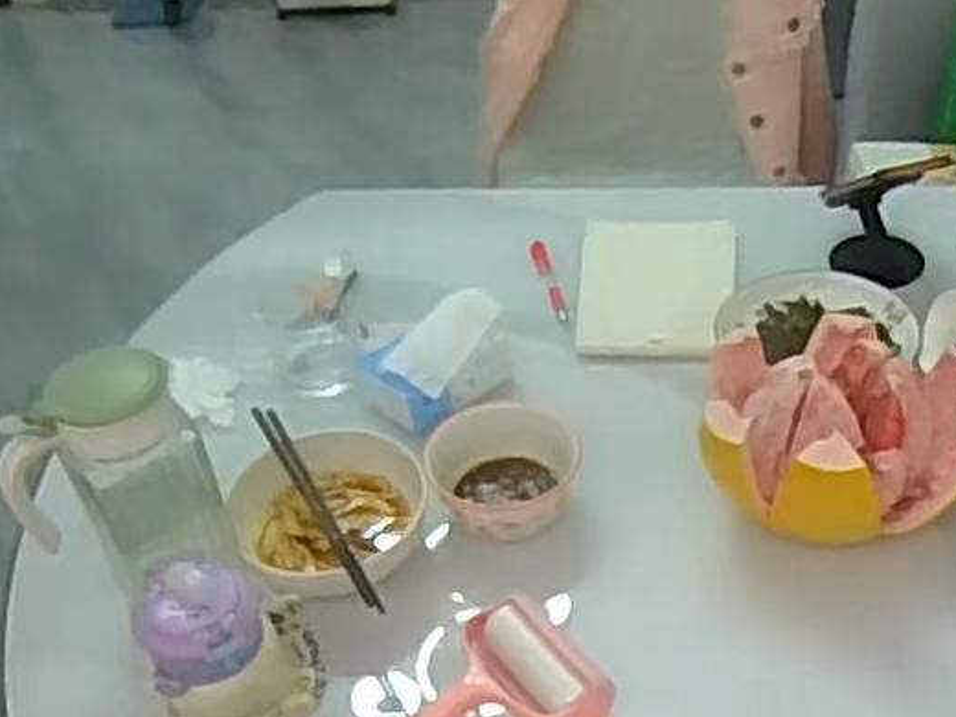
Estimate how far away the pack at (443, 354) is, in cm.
109.8
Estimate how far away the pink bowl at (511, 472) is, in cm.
100.8
